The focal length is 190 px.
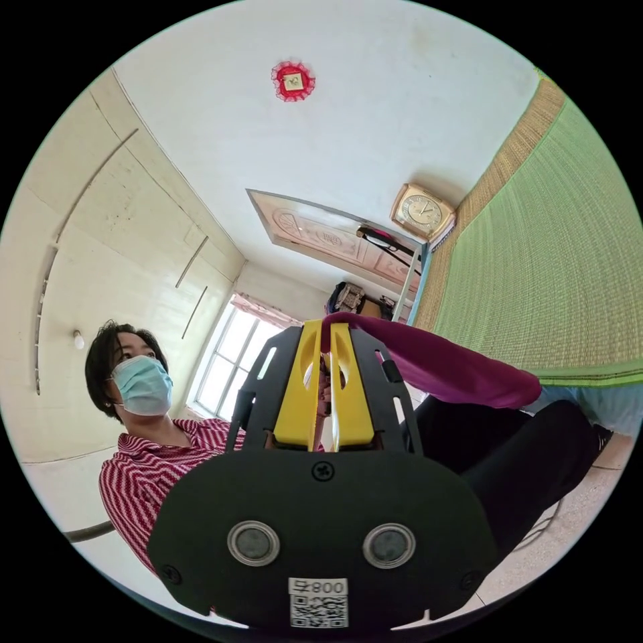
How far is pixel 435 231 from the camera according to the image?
1.088m

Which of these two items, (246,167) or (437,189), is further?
(246,167)

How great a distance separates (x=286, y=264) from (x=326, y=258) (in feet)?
3.105

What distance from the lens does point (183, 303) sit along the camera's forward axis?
2607 mm

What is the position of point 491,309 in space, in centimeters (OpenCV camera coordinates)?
(51.8, -5.1, 43.8)

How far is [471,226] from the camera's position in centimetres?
67.4

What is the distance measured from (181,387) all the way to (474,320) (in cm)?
466.2

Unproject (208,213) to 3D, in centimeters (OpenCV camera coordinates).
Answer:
(-175.6, -170.1, 225.4)

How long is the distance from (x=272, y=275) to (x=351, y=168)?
2.925m

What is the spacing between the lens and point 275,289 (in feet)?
11.817

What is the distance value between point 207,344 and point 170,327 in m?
1.081

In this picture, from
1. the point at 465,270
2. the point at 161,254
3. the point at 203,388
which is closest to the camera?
the point at 465,270

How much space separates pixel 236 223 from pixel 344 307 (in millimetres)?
2061

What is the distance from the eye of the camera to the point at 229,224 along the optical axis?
2485 millimetres

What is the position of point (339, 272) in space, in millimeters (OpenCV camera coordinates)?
(218, -752, 2579)

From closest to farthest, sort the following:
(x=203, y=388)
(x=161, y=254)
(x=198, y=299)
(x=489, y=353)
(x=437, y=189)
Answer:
(x=489, y=353), (x=437, y=189), (x=161, y=254), (x=198, y=299), (x=203, y=388)

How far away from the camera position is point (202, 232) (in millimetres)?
2336

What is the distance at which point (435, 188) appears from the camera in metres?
0.846

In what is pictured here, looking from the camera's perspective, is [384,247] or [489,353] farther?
[384,247]

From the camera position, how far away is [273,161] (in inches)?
44.68

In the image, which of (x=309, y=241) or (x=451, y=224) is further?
(x=309, y=241)

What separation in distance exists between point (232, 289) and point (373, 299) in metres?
2.831

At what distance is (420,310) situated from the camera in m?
1.064
